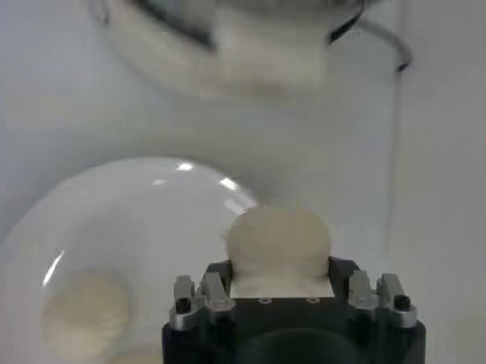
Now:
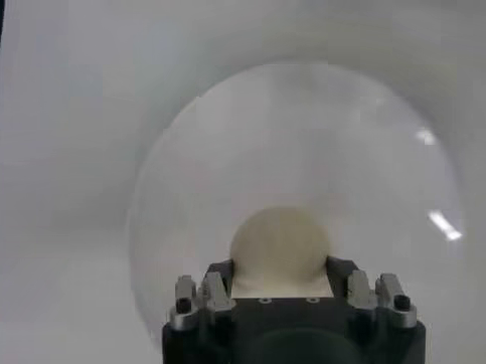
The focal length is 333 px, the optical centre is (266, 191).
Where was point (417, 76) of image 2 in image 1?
[248, 159]
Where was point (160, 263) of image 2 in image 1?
[15, 330]
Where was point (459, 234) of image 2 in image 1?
hidden
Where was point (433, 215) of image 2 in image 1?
hidden
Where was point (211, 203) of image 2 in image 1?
[66, 272]
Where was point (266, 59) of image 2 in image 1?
[117, 151]
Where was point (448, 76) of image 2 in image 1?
[273, 158]
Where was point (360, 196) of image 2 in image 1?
[202, 257]
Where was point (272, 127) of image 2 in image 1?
[121, 206]
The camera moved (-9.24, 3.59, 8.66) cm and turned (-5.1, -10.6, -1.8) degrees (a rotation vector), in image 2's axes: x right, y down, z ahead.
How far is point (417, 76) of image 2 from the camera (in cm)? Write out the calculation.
Same point in image 1: (248, 159)
Lens distortion: small
Corrected for the turn = (248, 159) rotated by (5.1, 10.6, 1.8) degrees = (312, 129)
Shift in x = 312 - 417 = -105 px
Pixels from centre = 312 - 266 = 46 px
Depth = (focal length * move right - pixels from centre * move ahead) / shift = (333 * (-9.24) - 46 * 8.66) / (-105) = (-3076.92 - 398.36) / (-105) = -3475.28 / (-105) = 33.1 cm
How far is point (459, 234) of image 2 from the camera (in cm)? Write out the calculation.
Same point in image 1: hidden, so can't triangulate
Estimated depth ~ 33.0 cm
